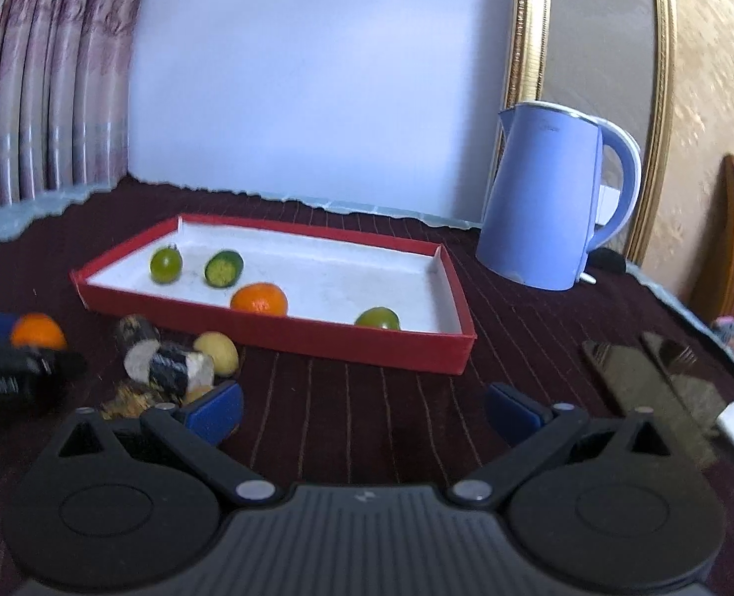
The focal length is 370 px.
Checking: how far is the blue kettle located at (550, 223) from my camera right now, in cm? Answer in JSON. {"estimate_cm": 41.2}
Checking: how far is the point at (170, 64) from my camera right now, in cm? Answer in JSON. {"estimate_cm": 90.7}
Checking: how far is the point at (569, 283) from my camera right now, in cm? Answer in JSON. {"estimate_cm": 44.4}
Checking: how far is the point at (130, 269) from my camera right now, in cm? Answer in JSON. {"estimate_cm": 32.0}
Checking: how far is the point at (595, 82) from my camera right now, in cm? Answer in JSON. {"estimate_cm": 60.4}
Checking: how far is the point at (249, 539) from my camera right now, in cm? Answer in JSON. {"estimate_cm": 4.4}
